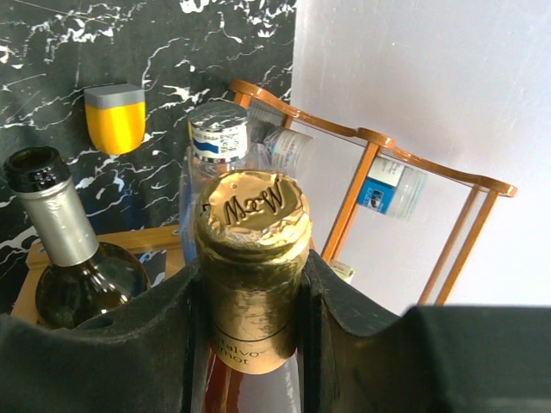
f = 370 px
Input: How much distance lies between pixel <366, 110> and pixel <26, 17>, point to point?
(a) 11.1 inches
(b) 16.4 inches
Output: (b)
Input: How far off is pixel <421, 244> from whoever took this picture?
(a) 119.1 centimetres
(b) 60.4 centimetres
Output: (b)
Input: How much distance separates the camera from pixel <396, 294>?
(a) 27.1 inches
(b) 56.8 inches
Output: (a)
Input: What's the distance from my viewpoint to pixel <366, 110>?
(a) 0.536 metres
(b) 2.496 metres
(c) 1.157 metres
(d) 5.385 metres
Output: (a)
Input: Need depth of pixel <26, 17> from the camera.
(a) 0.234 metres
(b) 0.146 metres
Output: (a)
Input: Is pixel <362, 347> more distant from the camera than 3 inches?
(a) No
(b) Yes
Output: (a)
